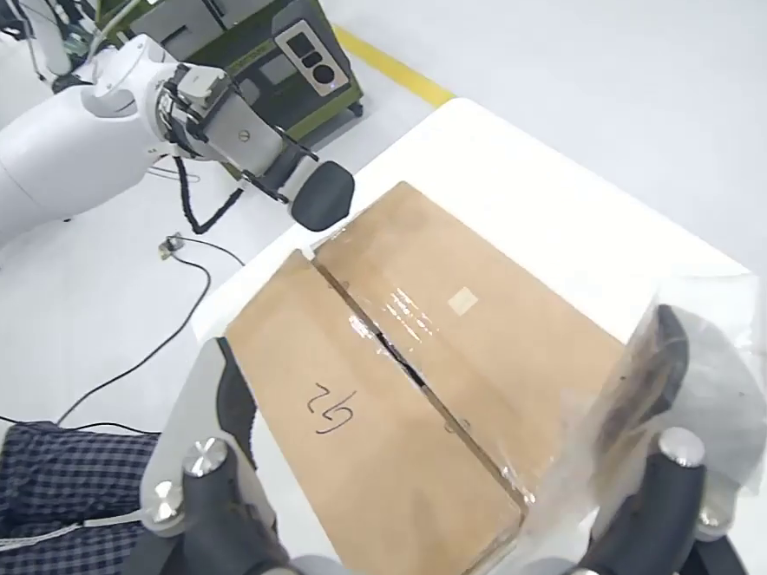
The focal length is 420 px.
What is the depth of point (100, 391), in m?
1.45
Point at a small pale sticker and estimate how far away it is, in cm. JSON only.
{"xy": [461, 303], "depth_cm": 33.2}
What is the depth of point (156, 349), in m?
1.47
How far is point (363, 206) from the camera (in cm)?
66.1
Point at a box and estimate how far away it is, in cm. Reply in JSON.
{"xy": [415, 375], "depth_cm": 32.0}
